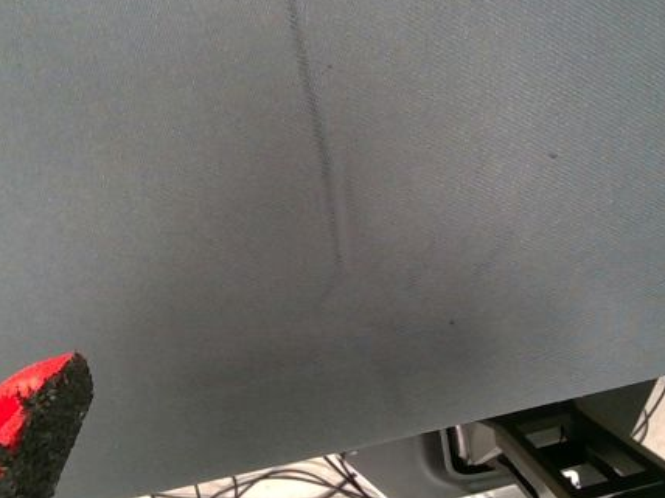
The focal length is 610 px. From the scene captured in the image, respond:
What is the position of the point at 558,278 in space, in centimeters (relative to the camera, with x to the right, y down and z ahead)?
(7.2, 0.9, 19.1)

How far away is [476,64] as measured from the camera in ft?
0.552

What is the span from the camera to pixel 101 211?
168 millimetres

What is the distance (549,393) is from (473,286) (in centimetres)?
5.0

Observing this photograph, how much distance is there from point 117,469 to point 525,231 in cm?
14.9

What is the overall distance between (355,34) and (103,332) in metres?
0.112

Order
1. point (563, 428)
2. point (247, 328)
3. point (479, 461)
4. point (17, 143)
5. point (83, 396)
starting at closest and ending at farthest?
1. point (83, 396)
2. point (17, 143)
3. point (247, 328)
4. point (563, 428)
5. point (479, 461)

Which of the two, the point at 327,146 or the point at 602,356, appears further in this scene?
the point at 602,356

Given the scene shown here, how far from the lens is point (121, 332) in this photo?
17.9cm

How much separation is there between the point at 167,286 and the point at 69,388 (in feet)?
0.289

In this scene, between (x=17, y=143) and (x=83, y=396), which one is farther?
(x=17, y=143)

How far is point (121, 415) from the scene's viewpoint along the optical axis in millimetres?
187

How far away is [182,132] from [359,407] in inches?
4.01

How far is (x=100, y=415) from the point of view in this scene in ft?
0.611

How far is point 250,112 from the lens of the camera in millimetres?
164

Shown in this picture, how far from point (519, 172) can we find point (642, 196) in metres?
0.042

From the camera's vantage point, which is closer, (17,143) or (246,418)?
(17,143)

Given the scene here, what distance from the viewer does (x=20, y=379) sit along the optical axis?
0.084 m

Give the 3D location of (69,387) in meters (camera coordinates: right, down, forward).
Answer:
(-0.039, 0.021, 0.089)

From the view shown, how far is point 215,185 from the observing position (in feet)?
0.555

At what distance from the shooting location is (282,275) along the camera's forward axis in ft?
0.589

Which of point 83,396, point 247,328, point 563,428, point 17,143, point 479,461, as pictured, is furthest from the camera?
point 479,461

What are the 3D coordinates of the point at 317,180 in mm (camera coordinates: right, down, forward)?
(-4, -19, 172)
